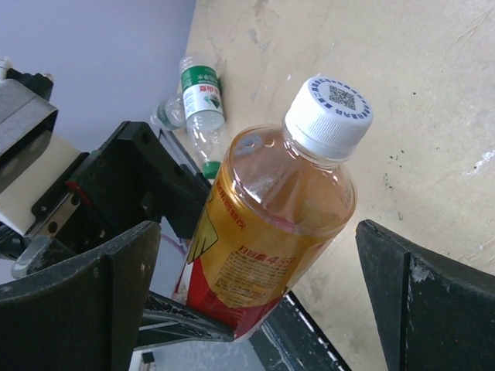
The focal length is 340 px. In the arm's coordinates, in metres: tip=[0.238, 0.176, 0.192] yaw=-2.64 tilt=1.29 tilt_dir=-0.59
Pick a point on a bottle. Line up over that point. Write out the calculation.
Bottle: at (280, 204)
Going straight down, the gripper lands at: (257, 225)
Offset right in the image ≈ 0.019 m
Offset up in the image ≈ 0.008 m
Image right, in the arm's axes = (cos(yaw), sin(yaw)) = (cos(-2.64), sin(-2.64)) = (-0.877, -0.481)
Image up, in the arm's axes = (-sin(yaw), cos(yaw)) = (0.481, -0.877)
Move = offset right · image right + offset up · image up = 0.019 · (-0.877, -0.481) + 0.008 · (0.481, -0.877) = (-0.013, -0.016) m
New position = tip + move = (0.238, 0.176) + (-0.013, -0.016) = (0.225, 0.160) m
Distance to move = √((-0.013)² + (-0.016)²) = 0.021 m
Lined up already (within 0.02 m)? 0.021 ≥ 0.02, so no
